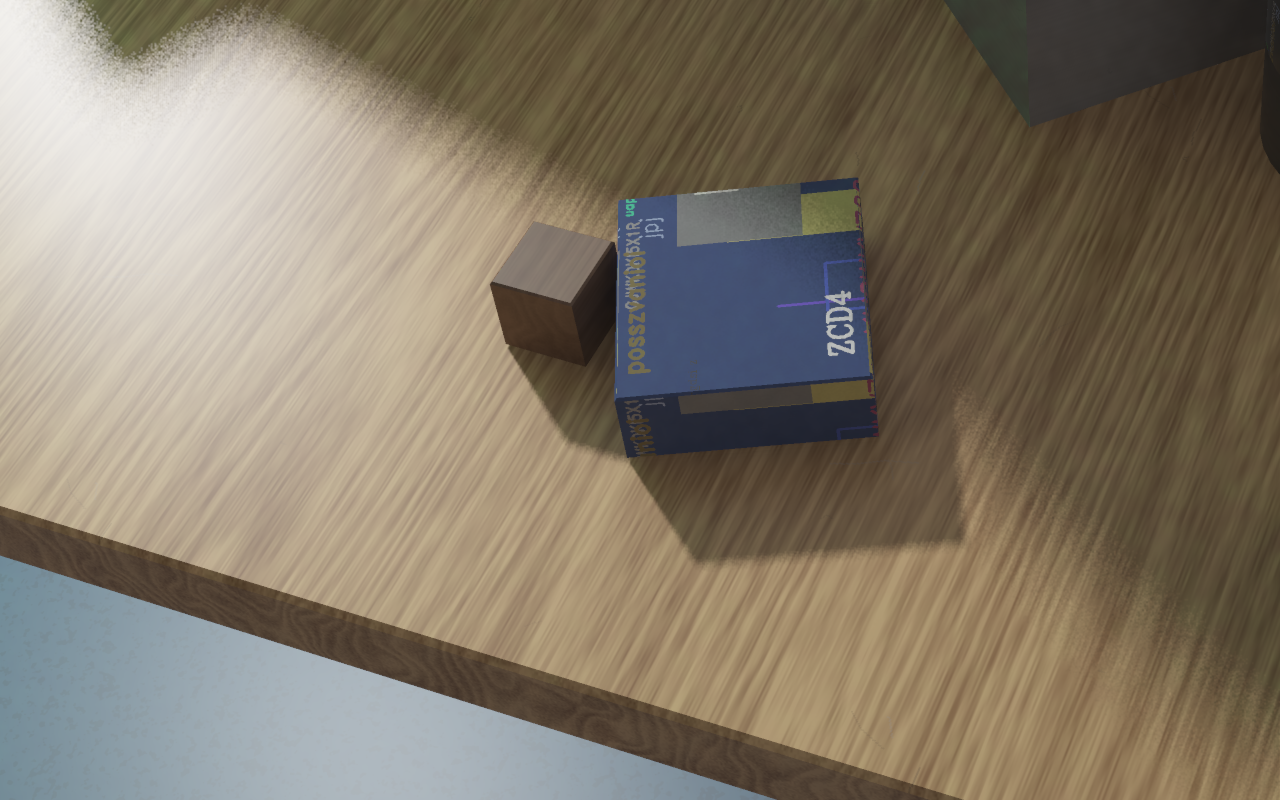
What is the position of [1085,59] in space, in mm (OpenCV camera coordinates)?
(148, -113, 816)

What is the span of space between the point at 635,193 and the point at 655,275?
0.07 meters

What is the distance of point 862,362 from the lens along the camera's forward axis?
73.3 cm

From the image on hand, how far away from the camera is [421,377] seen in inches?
31.24

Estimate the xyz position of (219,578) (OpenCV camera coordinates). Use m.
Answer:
(-0.129, 0.055, 0.752)

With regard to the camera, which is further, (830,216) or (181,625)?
(181,625)

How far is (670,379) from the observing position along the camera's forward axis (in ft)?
2.43

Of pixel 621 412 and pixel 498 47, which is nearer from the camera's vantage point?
pixel 621 412

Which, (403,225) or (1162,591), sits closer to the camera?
(1162,591)

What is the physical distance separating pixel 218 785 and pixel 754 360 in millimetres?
1022

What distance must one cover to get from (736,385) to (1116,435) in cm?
11.5

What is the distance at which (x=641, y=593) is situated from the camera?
2.374 ft

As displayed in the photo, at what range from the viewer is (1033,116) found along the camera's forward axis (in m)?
0.83

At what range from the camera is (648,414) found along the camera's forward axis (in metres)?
0.74

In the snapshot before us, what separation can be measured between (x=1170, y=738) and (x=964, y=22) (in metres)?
0.30

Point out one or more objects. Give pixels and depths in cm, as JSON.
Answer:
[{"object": "block", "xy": [549, 290], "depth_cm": 76.9}]

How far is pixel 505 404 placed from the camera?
2.561 ft

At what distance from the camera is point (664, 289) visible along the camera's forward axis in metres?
0.77
